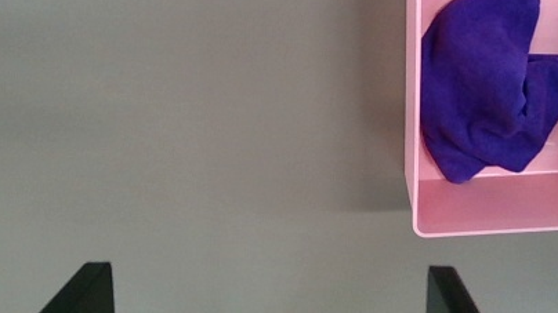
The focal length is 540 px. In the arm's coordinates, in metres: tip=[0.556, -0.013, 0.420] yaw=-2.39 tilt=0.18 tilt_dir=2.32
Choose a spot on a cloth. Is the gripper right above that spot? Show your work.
Cloth: pixel (488, 90)
Where the gripper would land: (296, 24)
Gap right in the image: about 0.196 m
Gap up in the image: about -0.063 m
Image right, in the arm's axes = (cos(yaw), sin(yaw)) = (cos(-2.39), sin(-2.39)) = (-0.731, -0.683)
Image up, in the arm's axes = (-sin(yaw), cos(yaw)) = (0.683, -0.731)
Move = gap right * image right + gap up * image up = 0.196 * (-0.731, -0.683) + (-0.063) * (0.683, -0.731) = (-0.186, -0.088) m
Goal = tip + move = (0.556, -0.013) + (-0.186, -0.088) = (0.370, -0.101) m
Distance to move = sqrt((-0.186)^2 + (-0.088)^2) = 0.206 m
Lined up (within 0.02 m)? 0.206 >= 0.02, so no
